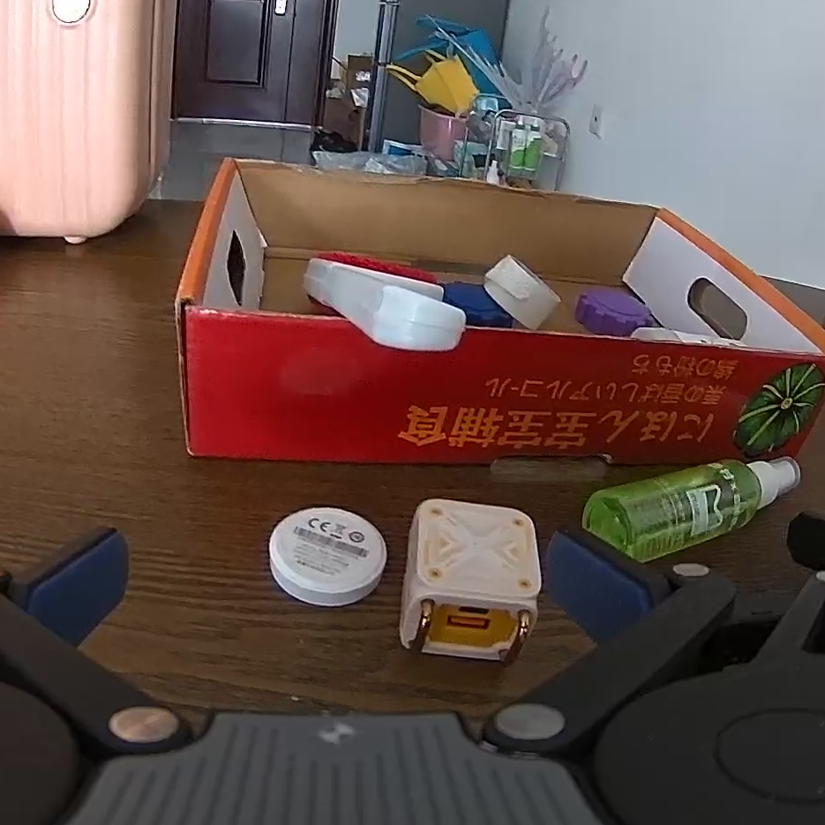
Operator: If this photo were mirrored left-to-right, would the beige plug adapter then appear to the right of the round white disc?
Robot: no
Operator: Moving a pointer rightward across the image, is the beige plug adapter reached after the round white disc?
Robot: yes
